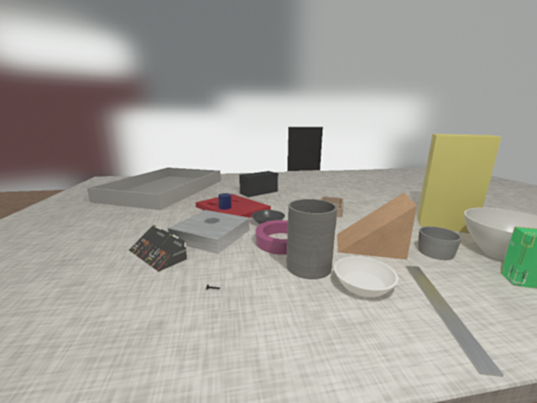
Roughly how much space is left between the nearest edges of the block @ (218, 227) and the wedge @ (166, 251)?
15 mm
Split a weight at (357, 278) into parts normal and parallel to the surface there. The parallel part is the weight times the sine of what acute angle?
0 deg
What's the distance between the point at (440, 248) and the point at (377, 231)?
107 mm
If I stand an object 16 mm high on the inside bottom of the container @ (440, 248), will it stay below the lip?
yes
